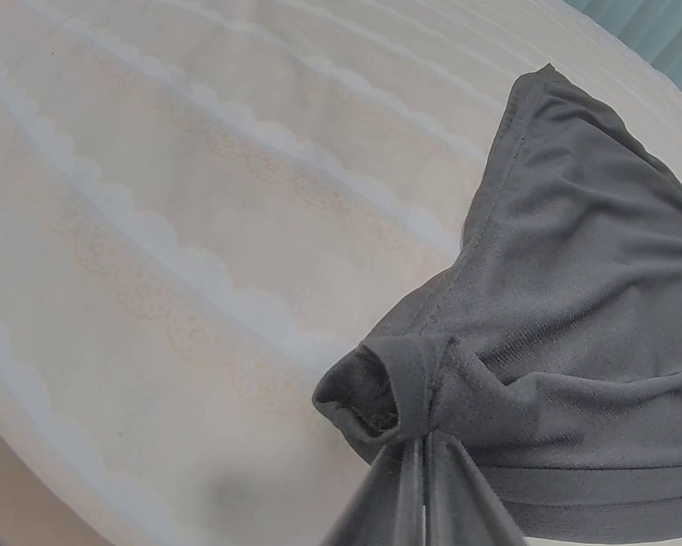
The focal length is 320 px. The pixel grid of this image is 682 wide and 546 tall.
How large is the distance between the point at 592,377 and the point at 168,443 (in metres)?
0.172

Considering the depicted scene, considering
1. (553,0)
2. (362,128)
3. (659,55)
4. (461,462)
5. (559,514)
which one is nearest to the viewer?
(461,462)

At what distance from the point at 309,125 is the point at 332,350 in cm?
12.0

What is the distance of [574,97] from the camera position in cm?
22.9

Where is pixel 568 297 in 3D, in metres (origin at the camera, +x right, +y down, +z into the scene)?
(0.105, 0.012, 0.125)

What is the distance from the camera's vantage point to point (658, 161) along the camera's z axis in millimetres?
225

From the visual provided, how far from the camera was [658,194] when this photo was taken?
0.674ft

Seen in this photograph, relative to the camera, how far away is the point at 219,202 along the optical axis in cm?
13.7

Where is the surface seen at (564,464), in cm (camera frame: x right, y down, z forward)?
(9.0, 8.3, 10.1)

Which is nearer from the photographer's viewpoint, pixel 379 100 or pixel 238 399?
pixel 238 399

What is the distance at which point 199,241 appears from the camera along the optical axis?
0.418 ft

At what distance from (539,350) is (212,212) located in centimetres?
14.9

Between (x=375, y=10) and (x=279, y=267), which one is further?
(x=375, y=10)

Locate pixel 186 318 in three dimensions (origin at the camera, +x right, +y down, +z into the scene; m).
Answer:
(-0.056, 0.016, 0.113)

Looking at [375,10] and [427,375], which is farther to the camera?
[375,10]

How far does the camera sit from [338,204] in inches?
5.71

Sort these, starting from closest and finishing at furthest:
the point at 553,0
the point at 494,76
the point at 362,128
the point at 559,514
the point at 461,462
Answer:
1. the point at 461,462
2. the point at 559,514
3. the point at 362,128
4. the point at 494,76
5. the point at 553,0

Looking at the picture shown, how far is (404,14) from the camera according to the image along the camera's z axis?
0.890 ft

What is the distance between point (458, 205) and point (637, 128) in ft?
1.254

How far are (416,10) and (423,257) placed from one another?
1.053ft

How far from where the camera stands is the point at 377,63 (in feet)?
0.691

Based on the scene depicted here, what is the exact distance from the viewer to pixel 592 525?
88 mm
